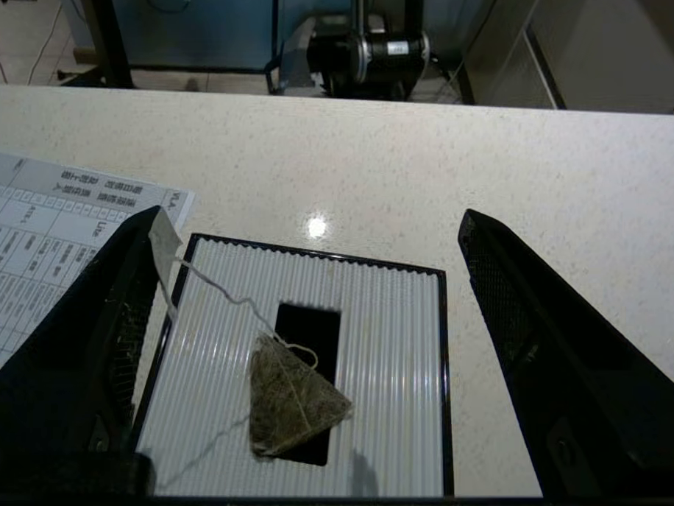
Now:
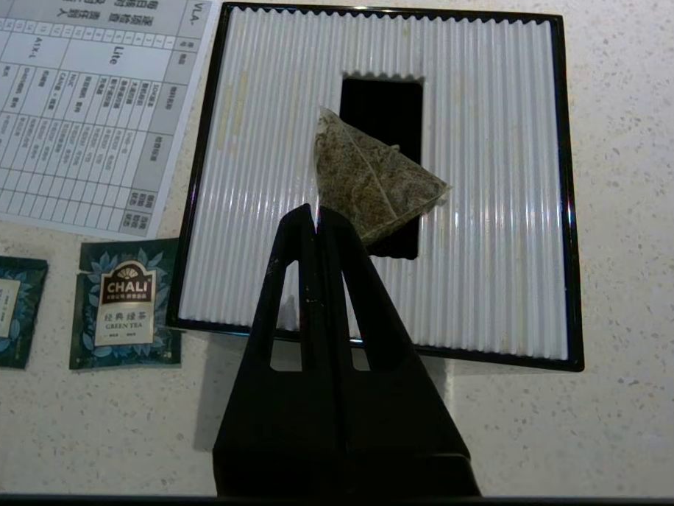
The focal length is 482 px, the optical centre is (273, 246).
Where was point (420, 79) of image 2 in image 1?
[338, 311]
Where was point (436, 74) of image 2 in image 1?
[351, 308]
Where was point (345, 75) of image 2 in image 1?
[281, 302]
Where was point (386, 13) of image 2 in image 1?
[316, 255]
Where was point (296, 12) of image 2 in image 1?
[248, 246]
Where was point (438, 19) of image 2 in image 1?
[355, 263]
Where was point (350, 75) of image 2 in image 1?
[285, 302]
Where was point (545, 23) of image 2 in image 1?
[433, 276]
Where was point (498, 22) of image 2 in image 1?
[399, 271]
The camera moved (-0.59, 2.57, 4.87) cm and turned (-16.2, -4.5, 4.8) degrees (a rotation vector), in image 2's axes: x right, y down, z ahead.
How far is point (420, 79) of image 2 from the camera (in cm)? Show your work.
Match in image 1: (338, 311)
Lens distortion: small
Corrected for the turn = (338, 311) rotated by (16.2, 4.5, -4.8) degrees = (377, 166)
Disparity in y = 166 - 79 = 87 px
Pixels from centre = 166 - 246 = -80 px
Depth = (focal length * move down - pixels from centre * move ahead) / disparity = (482 * 2.57 - (-80) * 4.87) / 87 = (1238.74 - (-389.6)) / 87 = 1628.34 / 87 = 18.7 cm
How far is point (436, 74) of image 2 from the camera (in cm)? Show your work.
Match in image 1: (351, 308)
Lens distortion: small
Corrected for the turn = (351, 308) rotated by (16.2, 4.5, -4.8) degrees = (390, 162)
Disparity in y = 162 - 74 = 88 px
Pixels from centre = 162 - 246 = -84 px
Depth = (focal length * move down - pixels from centre * move ahead) / disparity = (482 * 2.57 - (-84) * 4.87) / 88 = (1238.74 - (-409.08)) / 88 = 1647.82 / 88 = 18.7 cm
